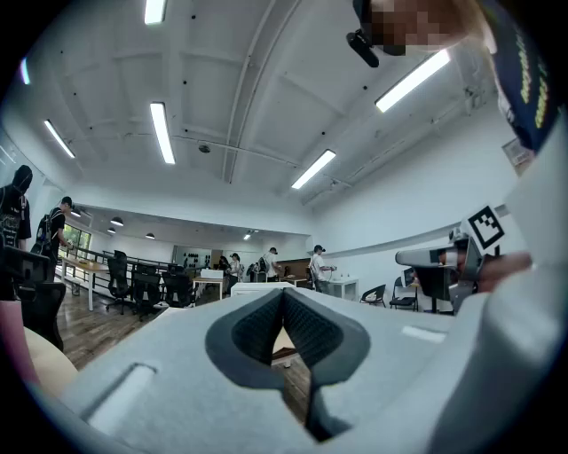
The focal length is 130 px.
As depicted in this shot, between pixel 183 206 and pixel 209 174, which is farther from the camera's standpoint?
pixel 209 174

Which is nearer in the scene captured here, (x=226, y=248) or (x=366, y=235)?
(x=366, y=235)

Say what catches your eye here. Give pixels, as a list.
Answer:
- distant oven [258,288]

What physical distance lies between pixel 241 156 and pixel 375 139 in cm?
275.0

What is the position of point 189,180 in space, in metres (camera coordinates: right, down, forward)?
(-2.375, -1.108, 2.928)

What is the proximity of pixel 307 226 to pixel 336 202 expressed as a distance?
117.9 cm

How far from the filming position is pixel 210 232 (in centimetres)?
467.4

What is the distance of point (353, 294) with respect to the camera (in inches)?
109.05

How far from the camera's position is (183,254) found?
4.08 meters

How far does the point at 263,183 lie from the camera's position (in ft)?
12.21

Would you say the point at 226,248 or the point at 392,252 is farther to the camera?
the point at 226,248

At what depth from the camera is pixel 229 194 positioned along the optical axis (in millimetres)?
3344

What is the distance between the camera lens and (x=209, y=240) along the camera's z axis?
4607mm

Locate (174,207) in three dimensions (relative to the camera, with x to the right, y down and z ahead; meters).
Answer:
(-2.563, -0.395, 2.655)

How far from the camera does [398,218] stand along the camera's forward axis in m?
2.12

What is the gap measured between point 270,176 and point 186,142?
2.13 m

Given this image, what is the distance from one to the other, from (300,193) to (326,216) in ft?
3.49

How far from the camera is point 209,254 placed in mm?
4537
